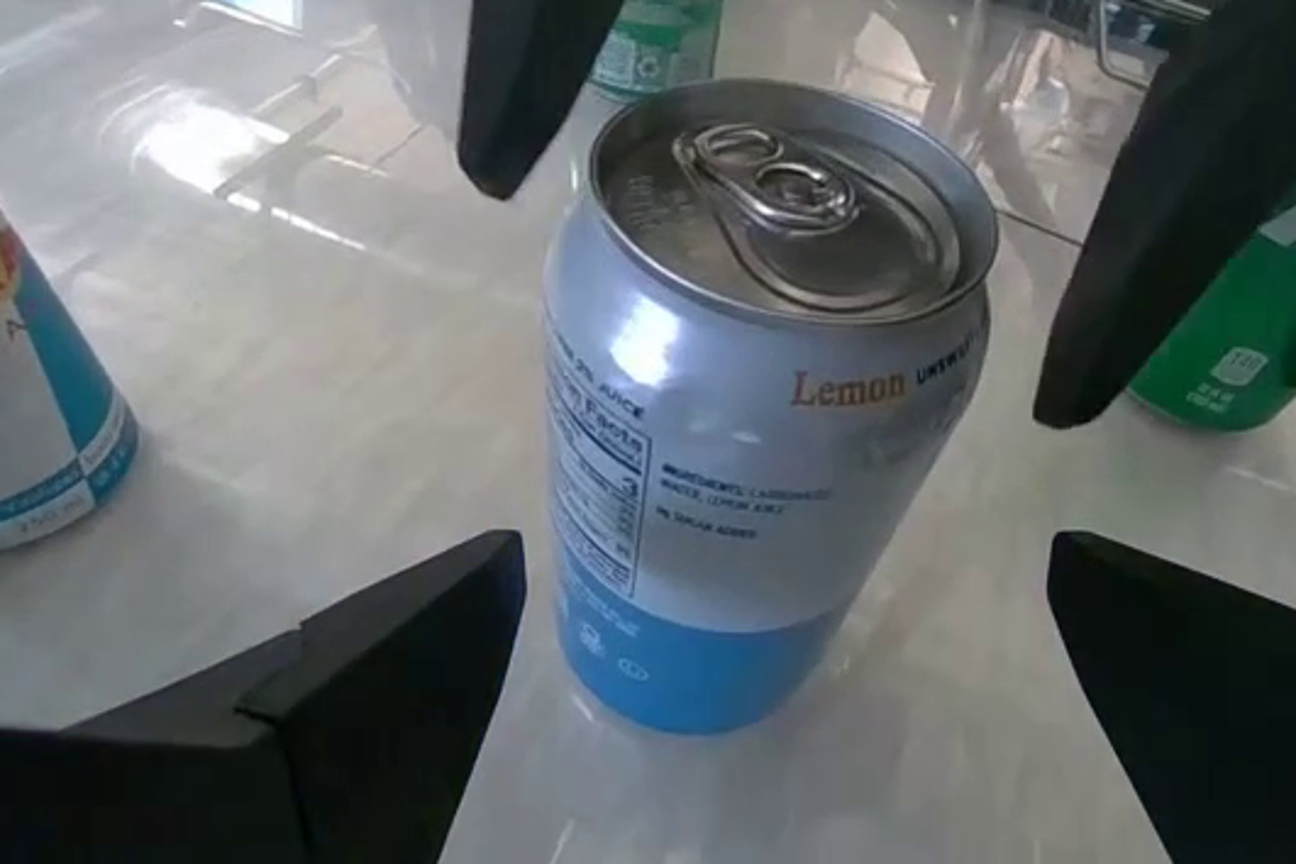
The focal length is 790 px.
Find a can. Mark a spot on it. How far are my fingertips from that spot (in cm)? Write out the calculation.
Where the fingertips would meet: at (799, 570), depth: about 11.0 cm
Can: at (757, 403), depth: about 9.3 cm
Ahead = object depth - fingertip depth = 9.3 - 11.0 = -1.7 cm
Right of the fingertips: about -0.6 cm
Down from the fingertips: about -2.2 cm
Straight-line distance = sqrt(ahead^2 + right^2 + down^2) = sqrt((-1.7)^2 + (-0.6)^2 + (-2.2)^2) = 2.8 cm
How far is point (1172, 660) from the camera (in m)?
0.082
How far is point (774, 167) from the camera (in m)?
0.105
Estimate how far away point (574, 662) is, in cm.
17.4
